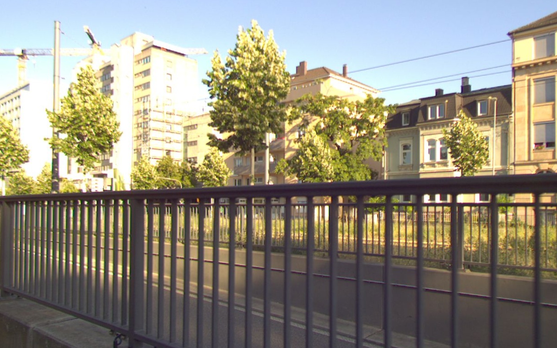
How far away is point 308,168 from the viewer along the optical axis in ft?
92.8

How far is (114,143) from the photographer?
19653 mm

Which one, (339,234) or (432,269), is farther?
(339,234)

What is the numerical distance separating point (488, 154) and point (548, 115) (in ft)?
65.7

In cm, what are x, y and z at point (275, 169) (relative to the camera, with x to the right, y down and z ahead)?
(-30, -39, 4896)

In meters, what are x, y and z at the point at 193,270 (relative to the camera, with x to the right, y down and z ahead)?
(-1.99, 2.22, 10.78)

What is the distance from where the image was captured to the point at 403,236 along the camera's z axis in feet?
68.6

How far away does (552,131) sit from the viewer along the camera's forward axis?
36834 millimetres

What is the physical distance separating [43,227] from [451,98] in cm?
4256

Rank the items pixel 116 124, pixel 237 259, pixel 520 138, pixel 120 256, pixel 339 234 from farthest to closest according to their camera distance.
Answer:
pixel 520 138
pixel 339 234
pixel 116 124
pixel 120 256
pixel 237 259

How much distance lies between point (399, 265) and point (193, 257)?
518 centimetres

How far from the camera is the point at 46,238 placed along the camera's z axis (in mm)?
3837

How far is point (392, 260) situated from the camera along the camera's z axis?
8106 mm

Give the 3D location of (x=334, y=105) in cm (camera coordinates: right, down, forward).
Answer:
(556, -647, 4506)

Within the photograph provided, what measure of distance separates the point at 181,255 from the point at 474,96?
37695 mm

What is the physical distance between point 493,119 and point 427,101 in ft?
20.5

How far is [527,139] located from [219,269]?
118 feet

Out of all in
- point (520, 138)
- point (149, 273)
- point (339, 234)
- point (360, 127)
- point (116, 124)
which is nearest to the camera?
point (149, 273)

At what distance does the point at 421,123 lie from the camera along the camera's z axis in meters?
43.2

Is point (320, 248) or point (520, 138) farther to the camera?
point (520, 138)

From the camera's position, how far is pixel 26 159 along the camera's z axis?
26599 millimetres

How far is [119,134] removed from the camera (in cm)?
1947

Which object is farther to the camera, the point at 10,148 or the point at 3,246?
the point at 10,148
